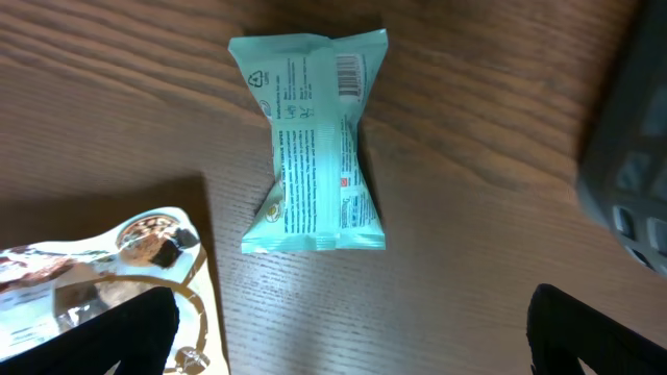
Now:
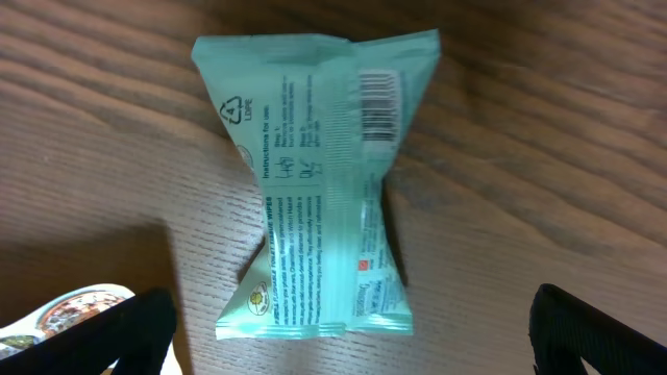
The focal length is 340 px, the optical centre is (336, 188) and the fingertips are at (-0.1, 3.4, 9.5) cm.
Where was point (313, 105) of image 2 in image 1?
[307, 74]
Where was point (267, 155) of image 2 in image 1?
[279, 105]
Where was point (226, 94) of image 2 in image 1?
[252, 69]
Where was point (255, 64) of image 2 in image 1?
[270, 53]
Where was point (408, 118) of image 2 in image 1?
[368, 82]
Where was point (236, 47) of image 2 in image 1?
[257, 43]
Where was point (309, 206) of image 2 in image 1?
[306, 136]
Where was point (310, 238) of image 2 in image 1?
[307, 158]
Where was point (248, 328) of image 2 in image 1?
[264, 243]
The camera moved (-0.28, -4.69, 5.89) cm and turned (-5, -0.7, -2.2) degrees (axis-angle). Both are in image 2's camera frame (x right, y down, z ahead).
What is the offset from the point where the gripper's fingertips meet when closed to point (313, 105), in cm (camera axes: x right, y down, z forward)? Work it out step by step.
In image 1: (307, 74)
Lens distortion: small
Corrected for the turn = (307, 74) rotated by (5, 0.7, 2.2) degrees = (315, 39)
Shift in y = 39 - 105 = -66 px
Pixels from centre = 39 - 188 = -149 px
Depth = (focal length × move down - pixels from centre × move ahead) / shift = (340 × (-4.69) - (-149) × 5.89) / (-66) = (-1594.6 - (-877.61)) / (-66) = -716.99 / (-66) = 10.9 cm
Right of the camera = (x - centre x) × depth / focal length = (313 - 336) × 10.9 / 340 = -0.7 cm
Down from the camera = (y - centre y) × depth / focal length = (105 - 188) × 10.9 / 340 = -2.7 cm
From the fingertips = (right, down, depth) - fingertips = (-0.7, -2.7, 10.9) - (-0.1, 3.4, 9.5) = (-0.6, -6.1, 1.4) cm
If I closed now, would that point be between the fingertips? no
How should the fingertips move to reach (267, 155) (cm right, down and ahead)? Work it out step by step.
In image 1: (279, 105)
Lens distortion: small
Corrected for the turn = (279, 105) rotated by (5, 0.7, 2.2) degrees = (286, 71)
Shift in y = 71 - 155 = -84 px
Pixels from centre = 71 - 188 = -117 px
Depth = (focal length × move down - pixels from centre × move ahead) / shift = (340 × (-4.69) - (-117) × 5.89) / (-84) = (-1594.6 - (-689.13)) / (-84) = -905.47 / (-84) = 10.8 cm
Right of the camera = (x - centre x) × depth / focal length = (267 - 336) × 10.8 / 340 = -2.2 cm
Down from the camera = (y - centre y) × depth / focal length = (155 - 188) × 10.8 / 340 = -1.0 cm
From the fingertips = (right, down, depth) - fingertips = (-2.2, -1.0, 10.8) - (-0.1, 3.4, 9.5) = (-2.1, -4.4, 1.3) cm
If I closed now, would that point be between the fingertips? no
